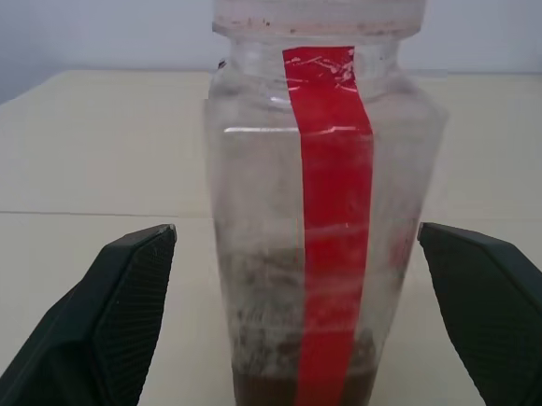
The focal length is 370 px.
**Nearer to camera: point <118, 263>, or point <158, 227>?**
Point <118, 263>

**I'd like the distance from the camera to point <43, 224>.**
Approximately 24 cm

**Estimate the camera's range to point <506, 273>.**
Approximately 7 cm

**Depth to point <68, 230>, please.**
Approximately 23 cm

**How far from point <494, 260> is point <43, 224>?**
Approximately 26 cm

